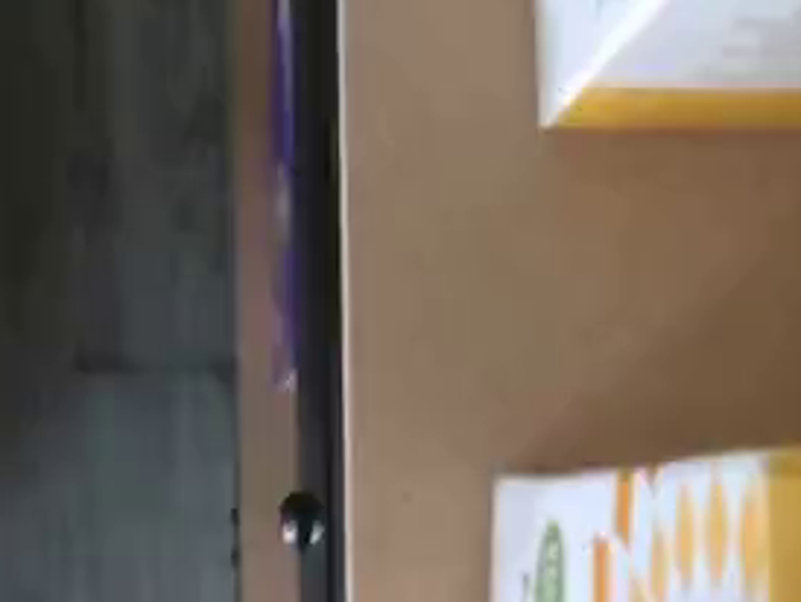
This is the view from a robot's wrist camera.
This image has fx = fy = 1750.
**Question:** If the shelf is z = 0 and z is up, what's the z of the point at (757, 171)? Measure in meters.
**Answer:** About 0.000 m.

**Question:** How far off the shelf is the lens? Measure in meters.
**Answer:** About 0.253 m.

